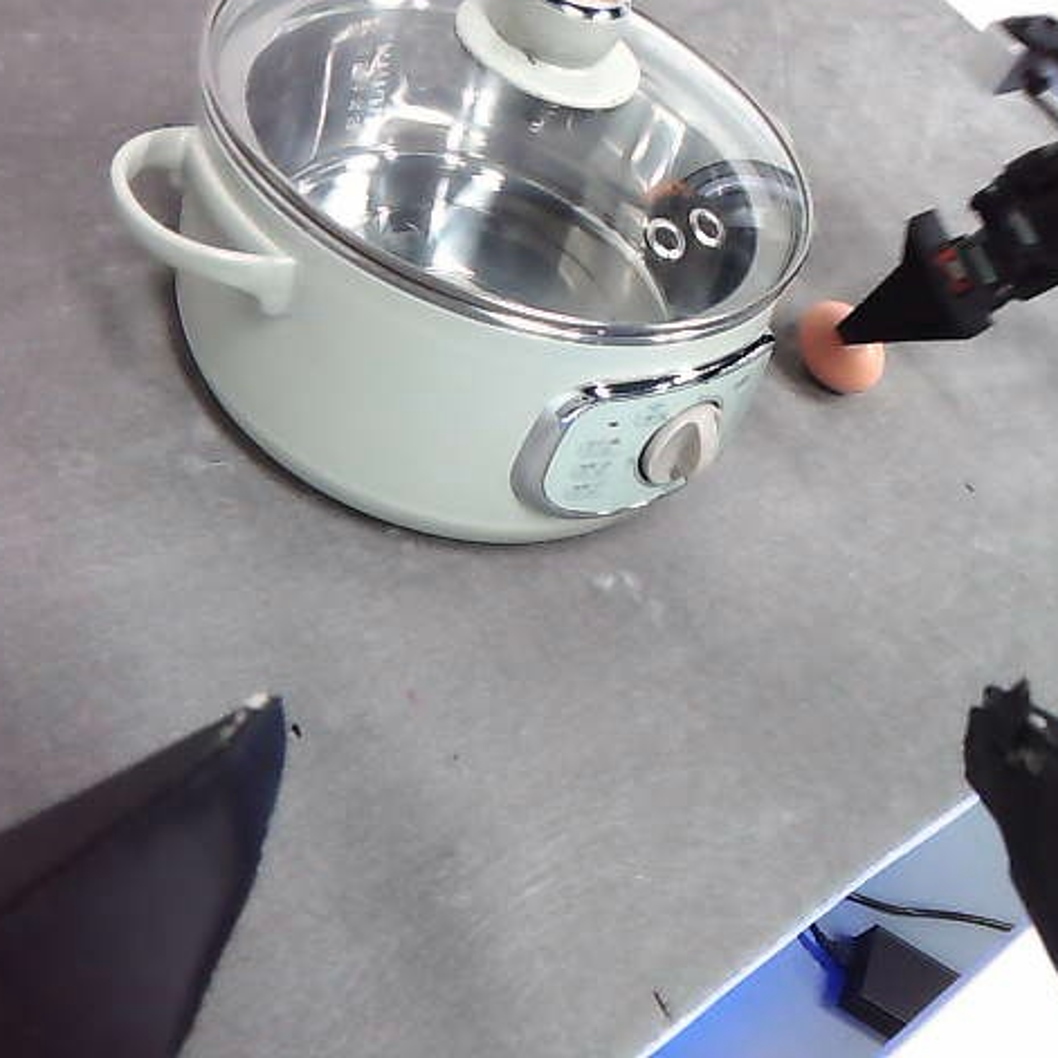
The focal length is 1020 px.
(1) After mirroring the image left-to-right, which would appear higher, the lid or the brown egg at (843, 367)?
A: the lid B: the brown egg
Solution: A: the lid
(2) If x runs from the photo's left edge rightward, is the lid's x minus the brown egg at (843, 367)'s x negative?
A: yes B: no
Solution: A: yes
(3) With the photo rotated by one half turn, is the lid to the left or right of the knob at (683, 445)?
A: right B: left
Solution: A: right
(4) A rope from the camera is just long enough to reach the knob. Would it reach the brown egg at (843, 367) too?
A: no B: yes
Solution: A: no
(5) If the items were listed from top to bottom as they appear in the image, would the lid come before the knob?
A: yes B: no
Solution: A: yes
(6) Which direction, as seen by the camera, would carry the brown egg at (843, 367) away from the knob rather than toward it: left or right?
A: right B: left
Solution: A: right
